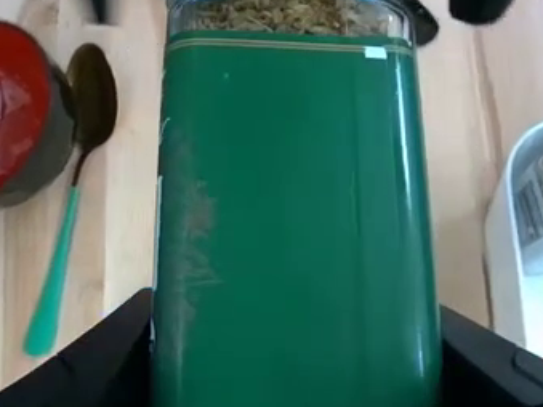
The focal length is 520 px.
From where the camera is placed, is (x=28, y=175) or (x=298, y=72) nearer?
(x=298, y=72)

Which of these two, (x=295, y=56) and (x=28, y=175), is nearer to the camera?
(x=295, y=56)

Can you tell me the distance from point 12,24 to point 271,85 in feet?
0.90

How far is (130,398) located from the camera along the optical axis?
0.07 metres

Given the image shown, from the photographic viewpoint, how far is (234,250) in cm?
7.2

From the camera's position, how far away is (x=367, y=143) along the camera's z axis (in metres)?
0.08

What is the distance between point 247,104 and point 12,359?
12.37 inches

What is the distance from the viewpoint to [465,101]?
0.30 metres

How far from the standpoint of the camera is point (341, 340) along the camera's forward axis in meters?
0.07

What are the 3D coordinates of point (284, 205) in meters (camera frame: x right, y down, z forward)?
(0.002, 0.000, 0.074)

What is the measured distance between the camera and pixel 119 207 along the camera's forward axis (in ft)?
1.08

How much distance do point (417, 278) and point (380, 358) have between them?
0.01 metres

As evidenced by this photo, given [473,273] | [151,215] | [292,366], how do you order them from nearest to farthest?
[292,366], [473,273], [151,215]

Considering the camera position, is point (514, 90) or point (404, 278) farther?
point (514, 90)

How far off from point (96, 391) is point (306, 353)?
2.7 centimetres

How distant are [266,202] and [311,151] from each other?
0.034 ft

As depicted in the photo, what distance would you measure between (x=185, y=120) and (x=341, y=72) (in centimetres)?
2.5

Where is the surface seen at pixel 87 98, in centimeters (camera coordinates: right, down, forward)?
(-11.6, -6.6, 32.2)

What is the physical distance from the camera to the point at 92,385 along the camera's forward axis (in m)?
0.06

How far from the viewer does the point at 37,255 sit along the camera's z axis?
1.090 ft

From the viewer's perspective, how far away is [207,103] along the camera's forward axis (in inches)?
3.04

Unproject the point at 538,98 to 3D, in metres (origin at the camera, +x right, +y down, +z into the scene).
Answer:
(0.145, -0.057, 0.297)

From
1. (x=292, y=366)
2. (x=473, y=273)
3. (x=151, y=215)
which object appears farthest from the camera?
(x=151, y=215)
